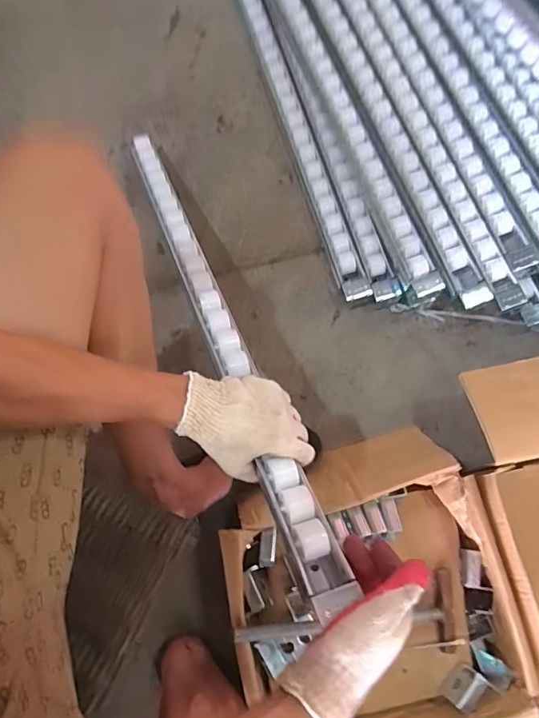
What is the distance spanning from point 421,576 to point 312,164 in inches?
27.63

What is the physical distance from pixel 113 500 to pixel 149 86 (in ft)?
2.696

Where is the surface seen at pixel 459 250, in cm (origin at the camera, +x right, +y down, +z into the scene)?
(29.8, -16.5, 76.2)

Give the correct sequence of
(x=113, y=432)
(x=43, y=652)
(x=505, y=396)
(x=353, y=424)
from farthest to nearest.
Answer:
(x=353, y=424), (x=505, y=396), (x=113, y=432), (x=43, y=652)

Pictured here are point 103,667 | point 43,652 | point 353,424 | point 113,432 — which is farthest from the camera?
point 353,424

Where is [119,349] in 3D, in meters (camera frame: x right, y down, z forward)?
(-0.154, -0.007, 0.481)

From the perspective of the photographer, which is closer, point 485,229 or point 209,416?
point 209,416

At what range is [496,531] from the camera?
591 millimetres

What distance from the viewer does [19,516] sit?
406 millimetres

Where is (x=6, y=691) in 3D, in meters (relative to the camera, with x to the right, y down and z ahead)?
(-0.217, 0.276, 0.359)

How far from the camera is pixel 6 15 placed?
1090 millimetres

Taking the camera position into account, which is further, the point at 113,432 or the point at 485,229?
the point at 485,229

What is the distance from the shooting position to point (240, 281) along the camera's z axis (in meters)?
0.819

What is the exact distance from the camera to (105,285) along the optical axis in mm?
444

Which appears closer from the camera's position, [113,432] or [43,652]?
[43,652]

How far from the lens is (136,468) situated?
1.877 ft

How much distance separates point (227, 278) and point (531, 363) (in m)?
0.488

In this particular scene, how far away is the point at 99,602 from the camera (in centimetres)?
47.1

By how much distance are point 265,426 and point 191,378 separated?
0.085m

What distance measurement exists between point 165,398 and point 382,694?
1.624 feet

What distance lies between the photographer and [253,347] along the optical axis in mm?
775

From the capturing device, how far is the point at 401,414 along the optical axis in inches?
28.99

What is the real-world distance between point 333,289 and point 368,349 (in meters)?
0.118
